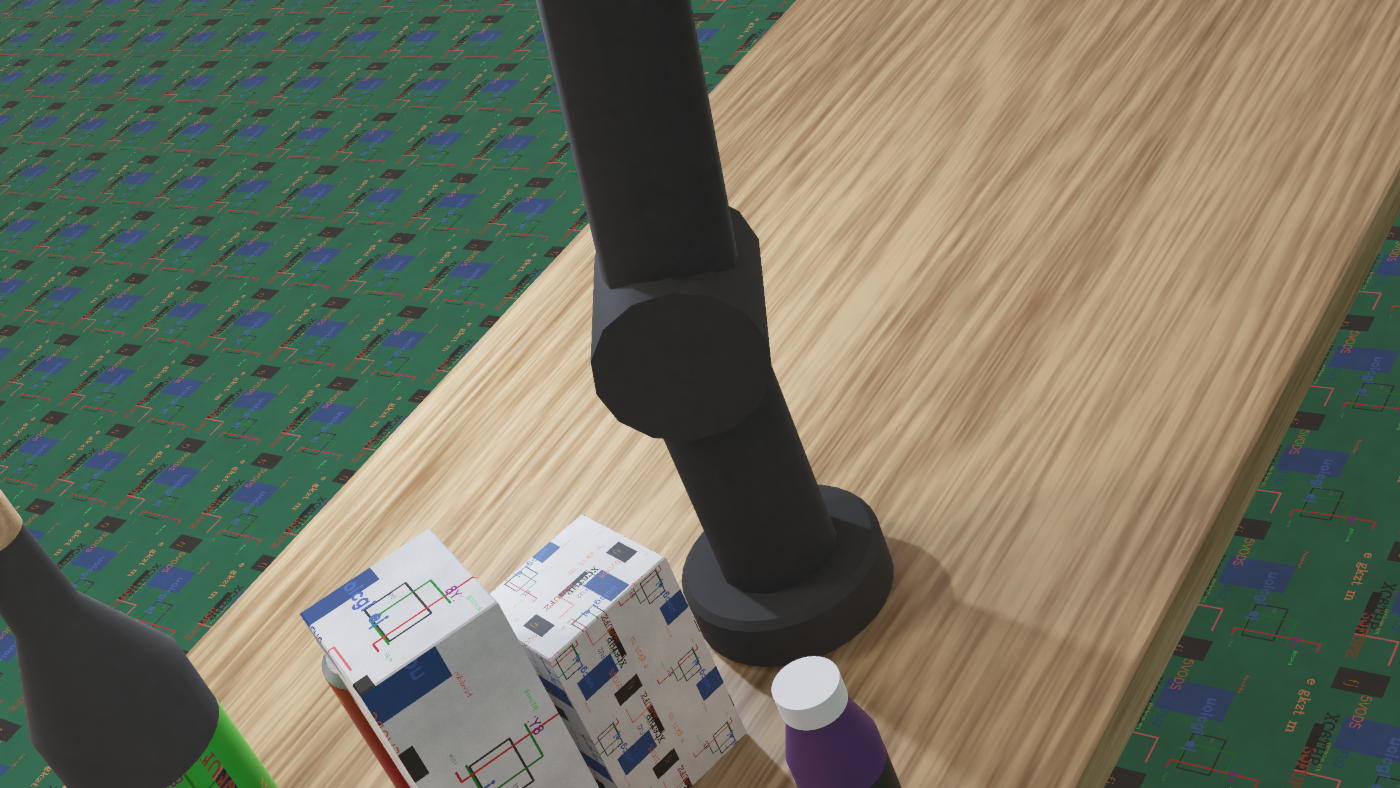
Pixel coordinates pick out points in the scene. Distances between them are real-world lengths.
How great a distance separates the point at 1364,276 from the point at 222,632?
736mm

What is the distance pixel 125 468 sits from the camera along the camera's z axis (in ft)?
8.56

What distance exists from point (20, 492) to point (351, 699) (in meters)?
1.94

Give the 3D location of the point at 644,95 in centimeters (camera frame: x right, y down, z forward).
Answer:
(-2.4, -12.9, 80.5)

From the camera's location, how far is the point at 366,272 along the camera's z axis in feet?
9.28

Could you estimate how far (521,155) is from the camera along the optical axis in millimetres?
2967

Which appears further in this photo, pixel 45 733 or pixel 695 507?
pixel 695 507

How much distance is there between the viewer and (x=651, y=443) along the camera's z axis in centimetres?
117.7

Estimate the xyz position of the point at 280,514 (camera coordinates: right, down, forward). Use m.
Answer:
(-0.540, 0.155, 2.393)

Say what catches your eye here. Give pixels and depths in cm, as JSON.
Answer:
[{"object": "bottle", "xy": [828, 730], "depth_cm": 78.2}]

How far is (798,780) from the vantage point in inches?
31.56

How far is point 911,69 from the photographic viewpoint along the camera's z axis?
1.45 m

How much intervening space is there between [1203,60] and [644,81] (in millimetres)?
650

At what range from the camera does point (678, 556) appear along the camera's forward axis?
1.08 metres

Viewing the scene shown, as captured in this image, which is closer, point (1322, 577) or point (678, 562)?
point (678, 562)

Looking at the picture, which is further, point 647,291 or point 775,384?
point 775,384

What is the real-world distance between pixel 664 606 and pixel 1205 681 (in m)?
0.94

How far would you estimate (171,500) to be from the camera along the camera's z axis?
250.5 cm
